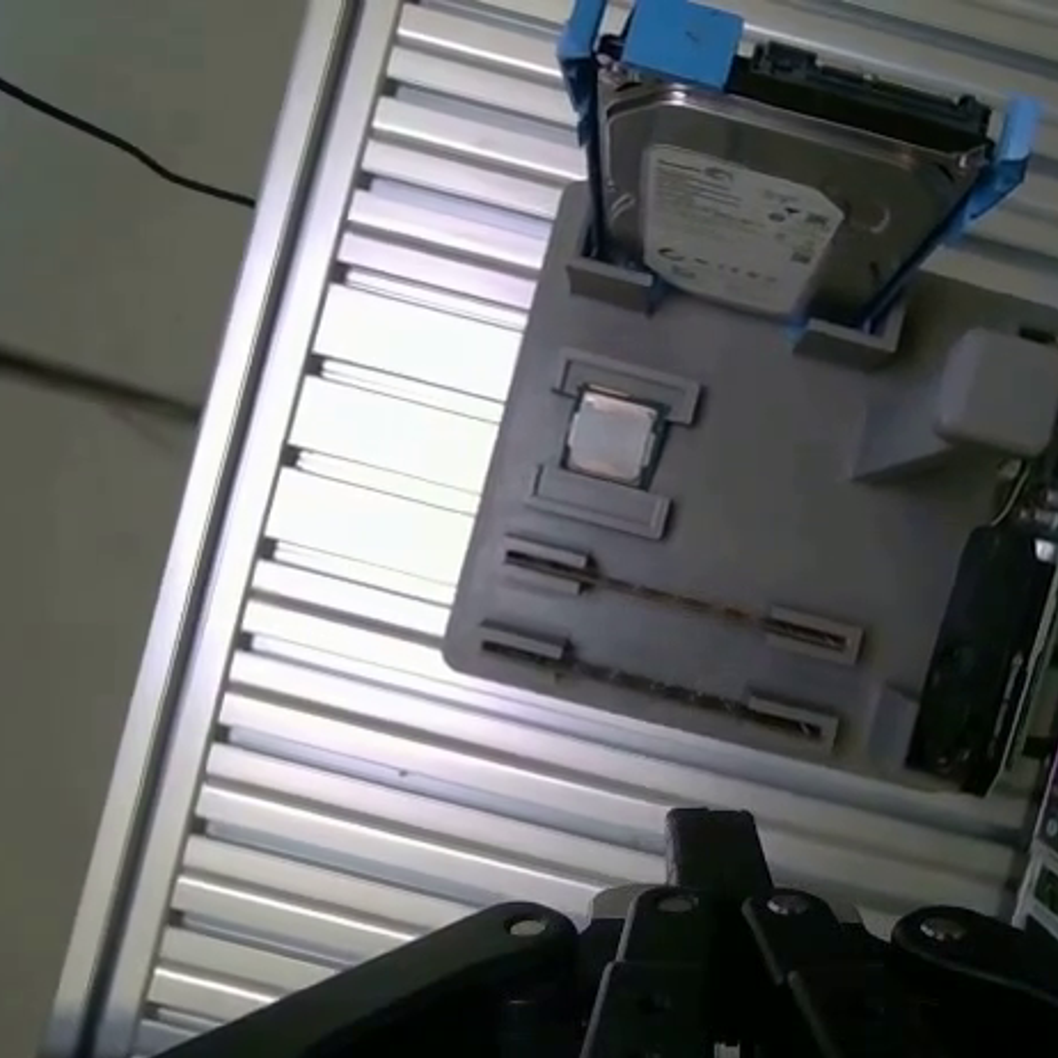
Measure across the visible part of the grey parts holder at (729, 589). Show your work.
Actual span: about 16.4 cm
Edge pixels: (696, 731), (799, 334)
Span in pixels = sqrt((799 - 696)^2 + (731 - 334)^2) = 410 px
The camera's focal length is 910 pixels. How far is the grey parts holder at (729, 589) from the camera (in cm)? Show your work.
Depth = focal length * actual span / span in pixels = 910 * 16.4 / 410 = 36.4 cm
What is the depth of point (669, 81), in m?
0.219
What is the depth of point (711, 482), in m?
0.368
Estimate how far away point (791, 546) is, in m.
0.369
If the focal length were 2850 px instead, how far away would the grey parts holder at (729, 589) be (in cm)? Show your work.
Depth = focal length * actual span / span in pixels = 2850 * 16.4 / 410 = 114.0 cm
